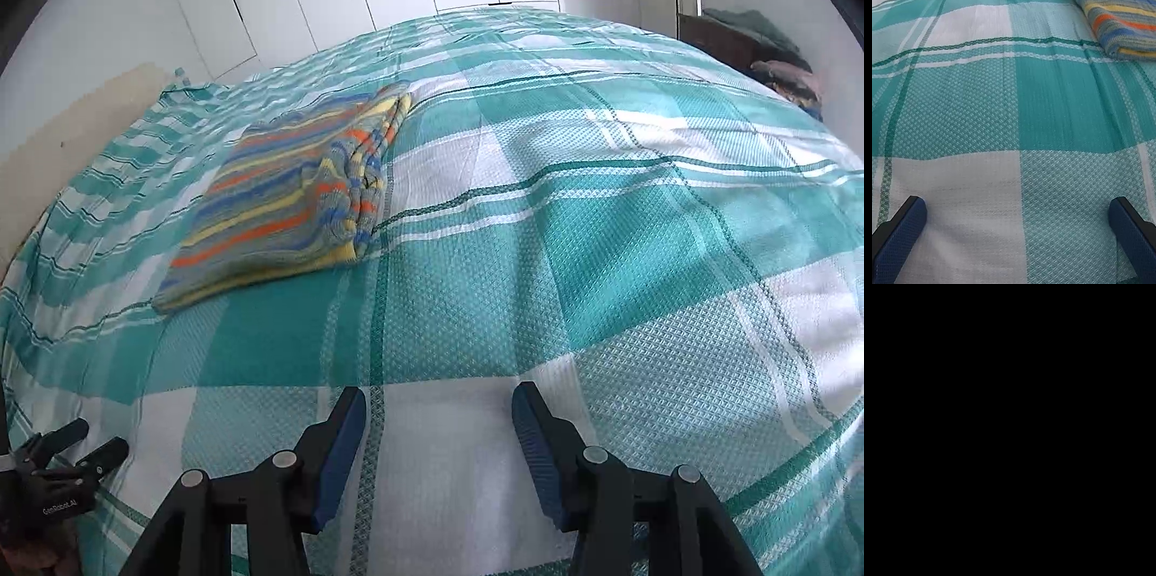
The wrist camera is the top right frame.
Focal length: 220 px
Say which is nearer to the lens: the teal-and-white checked bedspread seen at (983, 116) or the spot at pixel (1036, 5). Answer in a sentence.
Answer:
The teal-and-white checked bedspread seen at (983, 116) is closer to the camera.
I need to know which of the spot at pixel (912, 262) and the folded striped knit garment seen at (1145, 7) is farther from the camera. Answer in a sentence.
Answer:
The folded striped knit garment seen at (1145, 7) is the farther one.
Estimate the distance from the camera to the spot at pixel (1094, 128). Answer in a sentence.
Answer:
It's about 4.5 inches away.
Camera distance of the spot at pixel (986, 183)? Tell me briefly.
Answer:
Maybe 3.9 inches.
depth from camera for the spot at pixel (1092, 229)
Tell me briefly.
Answer:
Close to 3.5 inches.
Work out how far the spot at pixel (1061, 215) is from the camera's viewpoint. Answer in a sentence.
Answer:
The depth is 3.6 inches.
What's the z-distance of the spot at pixel (1075, 240) from the camera? Tell me briefly.
Answer:
3.4 inches, roughly.
